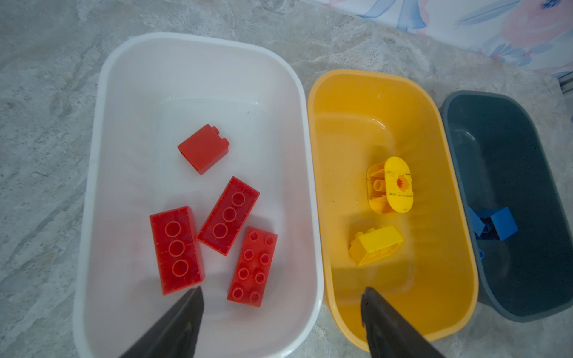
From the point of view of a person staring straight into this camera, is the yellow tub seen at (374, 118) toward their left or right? left
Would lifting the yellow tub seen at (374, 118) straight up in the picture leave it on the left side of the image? no
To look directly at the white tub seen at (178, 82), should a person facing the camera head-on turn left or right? right
